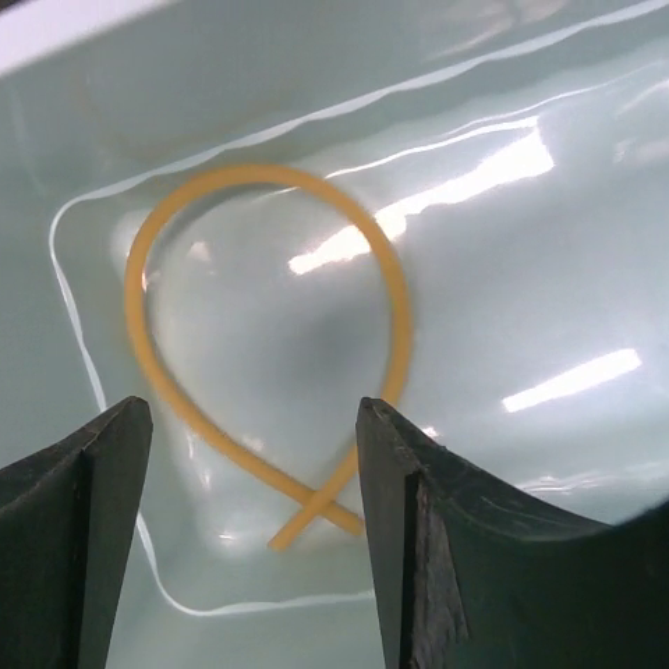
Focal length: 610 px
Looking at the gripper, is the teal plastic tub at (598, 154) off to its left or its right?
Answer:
Horizontally, the teal plastic tub is offset from the gripper to the right.
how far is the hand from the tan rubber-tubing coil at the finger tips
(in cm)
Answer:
The distance from the fingertips to the tan rubber-tubing coil is 12.7 cm.
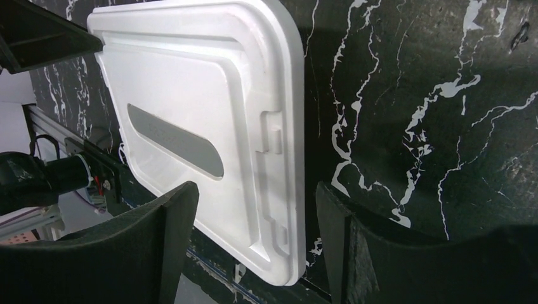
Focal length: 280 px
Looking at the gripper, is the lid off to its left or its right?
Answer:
Horizontally, the lid is offset from the gripper to the left.
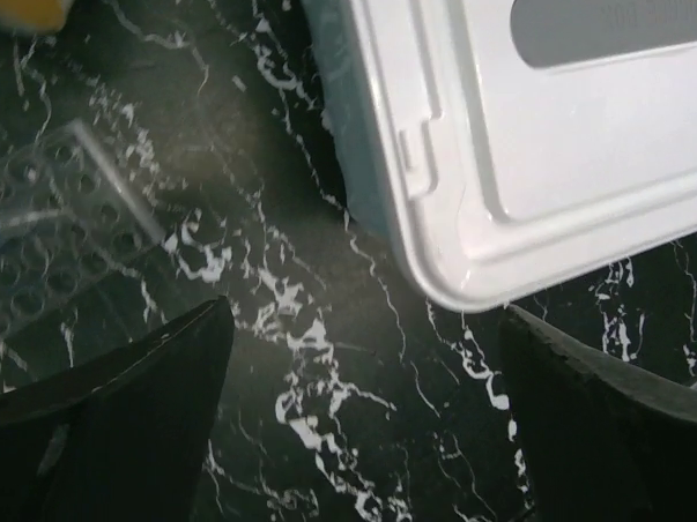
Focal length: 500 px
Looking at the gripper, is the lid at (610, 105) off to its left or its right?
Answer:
Horizontally, the lid at (610, 105) is offset from the gripper to the right.
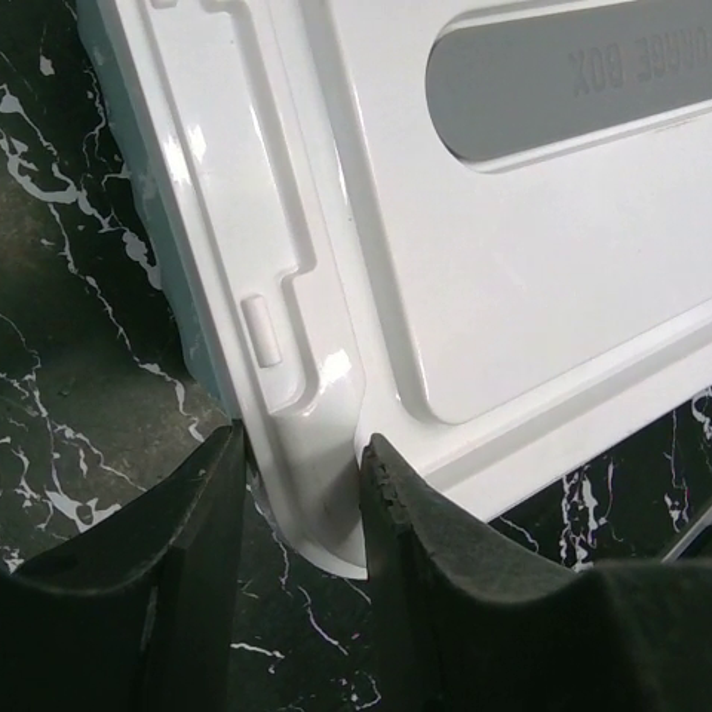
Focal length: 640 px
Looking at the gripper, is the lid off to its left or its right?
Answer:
Horizontally, the lid is offset from the gripper to the right.
